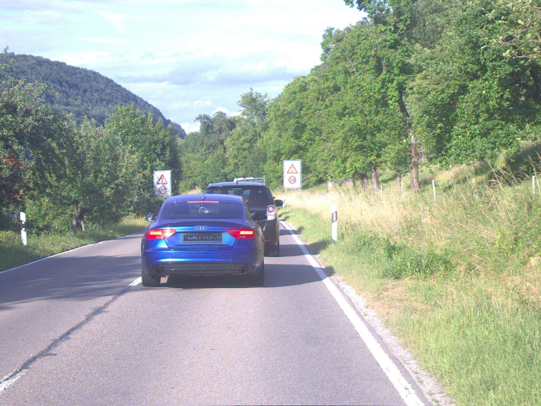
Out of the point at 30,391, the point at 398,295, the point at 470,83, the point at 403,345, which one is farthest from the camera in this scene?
the point at 470,83

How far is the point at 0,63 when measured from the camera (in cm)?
3865

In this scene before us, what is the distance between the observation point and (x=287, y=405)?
8.02 metres

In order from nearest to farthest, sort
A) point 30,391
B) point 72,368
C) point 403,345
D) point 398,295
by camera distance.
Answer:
point 30,391
point 72,368
point 403,345
point 398,295

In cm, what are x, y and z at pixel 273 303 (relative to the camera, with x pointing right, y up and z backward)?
(4, -129, -1498)

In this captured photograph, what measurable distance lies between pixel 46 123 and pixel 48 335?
27.8m

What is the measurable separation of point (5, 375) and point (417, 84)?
1313 inches

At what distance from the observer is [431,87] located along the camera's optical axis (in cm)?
3801

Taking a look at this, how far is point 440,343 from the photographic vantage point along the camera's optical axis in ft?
34.1

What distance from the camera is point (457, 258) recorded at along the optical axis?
18845mm

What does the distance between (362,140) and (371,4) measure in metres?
12.7

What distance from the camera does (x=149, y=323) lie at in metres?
12.8

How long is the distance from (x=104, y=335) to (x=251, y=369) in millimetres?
2586

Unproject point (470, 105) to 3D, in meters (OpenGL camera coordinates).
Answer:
(6.48, 3.14, -37.52)

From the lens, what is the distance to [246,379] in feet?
30.2

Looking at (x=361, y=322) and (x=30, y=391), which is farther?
(x=361, y=322)

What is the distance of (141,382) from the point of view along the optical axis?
29.9ft

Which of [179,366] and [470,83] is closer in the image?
[179,366]

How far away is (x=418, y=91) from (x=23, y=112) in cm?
1390

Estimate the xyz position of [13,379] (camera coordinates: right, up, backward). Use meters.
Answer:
(-2.01, -1.37, -9.10)

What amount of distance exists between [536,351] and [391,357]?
1.79m

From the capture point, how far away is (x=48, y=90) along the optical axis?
39.3 metres

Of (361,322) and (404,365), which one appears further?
(361,322)
